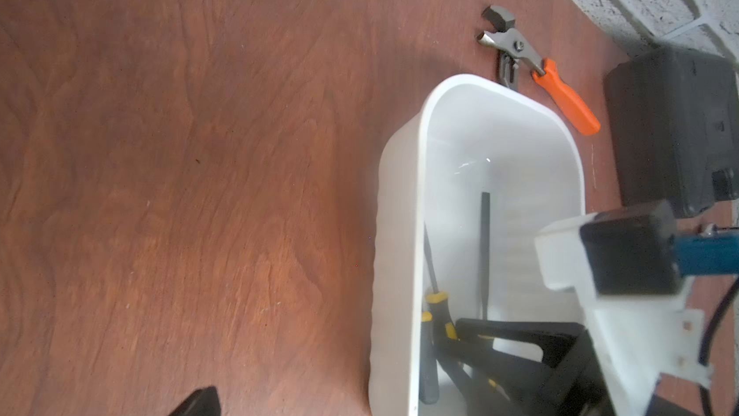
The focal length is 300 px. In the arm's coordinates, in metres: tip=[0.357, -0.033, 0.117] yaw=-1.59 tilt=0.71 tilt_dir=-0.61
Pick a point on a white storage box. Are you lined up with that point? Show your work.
White storage box: pixel (482, 140)
Spot straight below the gripper: (277, 323)
Error right in the picture ≈ 0.171 m
Error up in the picture ≈ 0.132 m
Picture right, in the arm's axes = (cos(yaw), sin(yaw)) = (cos(-1.59), sin(-1.59)) = (-0.019, -1.000)
Picture up, in the arm's axes = (-sin(yaw), cos(yaw)) = (1.000, -0.019)
Move = error right · picture right + error up · picture up = 0.171 · (-0.019, -1.000) + 0.132 · (1.000, -0.019) = (0.129, -0.174) m
New position = tip + move = (0.357, -0.033) + (0.129, -0.174) = (0.486, -0.207) m
Length of the move = √(0.129² + (-0.174)²) = 0.217 m
Lined up (within 0.02 m)? 0.217 ≥ 0.02, so no
